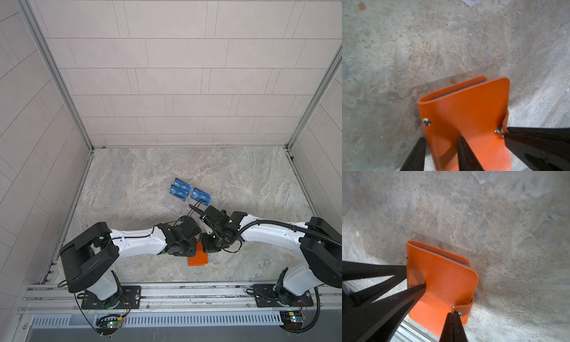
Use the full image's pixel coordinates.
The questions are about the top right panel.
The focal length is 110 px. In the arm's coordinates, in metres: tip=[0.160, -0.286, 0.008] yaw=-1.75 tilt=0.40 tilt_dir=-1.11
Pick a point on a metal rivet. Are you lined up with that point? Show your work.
Metal rivet: pixel (426, 122)
Where the gripper would land: (439, 143)
Offset right in the image: about -0.013 m
Offset up in the image: about 0.024 m
Image right, in the arm's axes = (cos(yaw), sin(yaw)) = (cos(-1.75), sin(-1.75)) = (-0.178, -0.984)
Image up, in the arm's axes = (-sin(yaw), cos(yaw)) = (0.984, -0.178)
Move = offset right * image right + offset up * image up = -0.013 * (-0.178, -0.984) + 0.024 * (0.984, -0.178) = (0.026, 0.009) m
Target = tip + move = (0.160, -0.286) + (0.026, 0.009) = (0.186, -0.277) m
Distance to move = sqrt(0.026^2 + 0.009^2) = 0.028 m
Lined up (within 0.02 m)? 0.028 >= 0.02, so no
